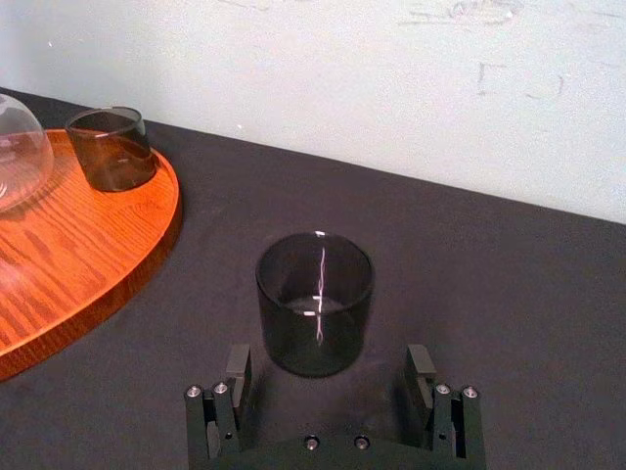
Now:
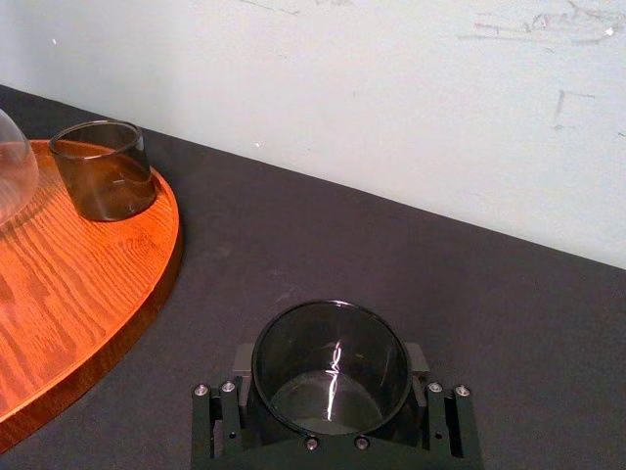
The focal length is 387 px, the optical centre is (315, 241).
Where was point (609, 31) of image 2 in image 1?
[509, 14]
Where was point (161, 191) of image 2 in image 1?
[160, 166]
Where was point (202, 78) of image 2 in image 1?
[189, 70]
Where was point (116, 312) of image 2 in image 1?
[133, 254]
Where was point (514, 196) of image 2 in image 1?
[455, 153]
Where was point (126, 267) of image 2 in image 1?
[138, 224]
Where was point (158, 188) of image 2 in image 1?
[157, 164]
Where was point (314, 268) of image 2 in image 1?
[292, 218]
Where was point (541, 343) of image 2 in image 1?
[471, 260]
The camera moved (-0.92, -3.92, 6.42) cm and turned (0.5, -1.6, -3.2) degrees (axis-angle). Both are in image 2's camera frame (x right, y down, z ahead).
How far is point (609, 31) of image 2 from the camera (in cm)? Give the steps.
Match in image 1: (509, 14)
Lens distortion: small
Without the rotation = (509, 14) rotated by (-0.5, 1.6, 3.2) degrees = (534, 27)
Shift in x = 534 - 609 = -75 px
Pixels from centre = 534 - 315 = 219 px
Depth = (focal length * move right - pixels from centre * move ahead) / shift = (387 * (-0.92) - 219 * 6.42) / (-75) = (-356.04 - 1405.98) / (-75) = -1762.02 / (-75) = 23.5 cm
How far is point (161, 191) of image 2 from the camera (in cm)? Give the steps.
Match in image 1: (160, 166)
Lens distortion: small
Without the rotation = (160, 166) rotated by (-0.5, 1.6, 3.2) degrees = (177, 162)
Shift in y = 162 - 191 = -29 px
Pixels from centre = 162 - 241 = -79 px
Depth = (focal length * move down - pixels from centre * move ahead) / shift = (387 * (-3.92) - (-79) * 6.42) / (-29) = (-1517.04 - (-507.18)) / (-29) = -1009.86 / (-29) = 34.8 cm
